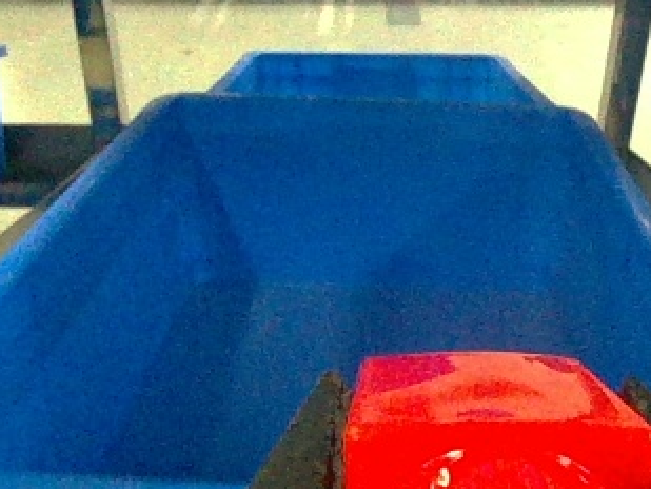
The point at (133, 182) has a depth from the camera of 56.5 cm.
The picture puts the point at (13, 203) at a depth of 107.1 cm.
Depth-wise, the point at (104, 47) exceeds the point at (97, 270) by 56.0 cm.
